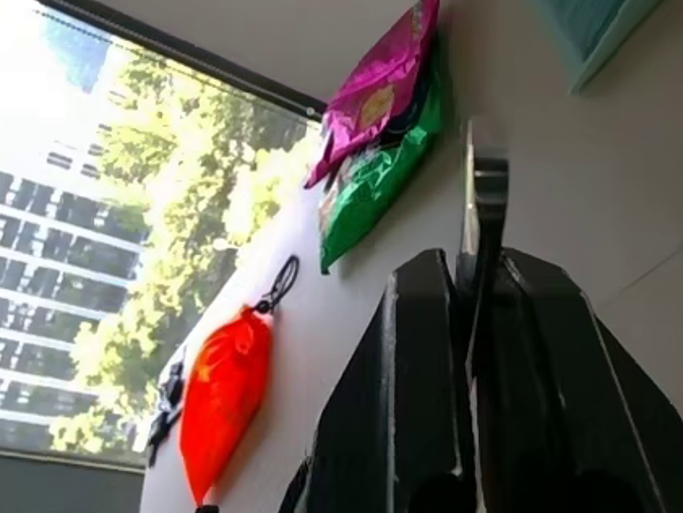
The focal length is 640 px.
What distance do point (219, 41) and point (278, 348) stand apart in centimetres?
37.5

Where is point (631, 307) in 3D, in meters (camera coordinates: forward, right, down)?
(0.286, 0.135, 0.024)

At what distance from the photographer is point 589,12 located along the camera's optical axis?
13.73 inches

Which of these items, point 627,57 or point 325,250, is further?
point 325,250

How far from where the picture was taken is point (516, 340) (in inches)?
2.73

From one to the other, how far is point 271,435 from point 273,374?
2.42 inches

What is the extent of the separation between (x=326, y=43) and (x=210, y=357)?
0.384 meters

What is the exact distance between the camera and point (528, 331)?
69 millimetres

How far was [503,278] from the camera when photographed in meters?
0.078

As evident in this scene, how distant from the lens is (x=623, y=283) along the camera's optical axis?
29.4cm

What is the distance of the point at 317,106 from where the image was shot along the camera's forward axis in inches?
31.93

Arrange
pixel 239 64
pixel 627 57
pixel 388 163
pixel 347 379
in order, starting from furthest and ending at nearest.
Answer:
pixel 239 64 → pixel 388 163 → pixel 627 57 → pixel 347 379

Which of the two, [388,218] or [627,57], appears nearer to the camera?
[627,57]

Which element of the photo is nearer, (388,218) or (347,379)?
(347,379)

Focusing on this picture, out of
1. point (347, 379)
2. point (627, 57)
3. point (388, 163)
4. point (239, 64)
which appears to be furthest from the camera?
point (239, 64)

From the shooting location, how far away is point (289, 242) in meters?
0.724

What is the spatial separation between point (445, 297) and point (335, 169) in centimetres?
53.1

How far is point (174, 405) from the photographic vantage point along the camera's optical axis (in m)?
0.894

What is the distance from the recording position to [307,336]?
2.025 ft

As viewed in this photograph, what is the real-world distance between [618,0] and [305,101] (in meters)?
0.523

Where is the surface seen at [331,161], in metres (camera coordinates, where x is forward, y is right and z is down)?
(0.582, -0.008, -0.086)

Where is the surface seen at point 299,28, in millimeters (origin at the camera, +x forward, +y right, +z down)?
(742, -49, -266)

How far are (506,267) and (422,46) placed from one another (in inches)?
17.94
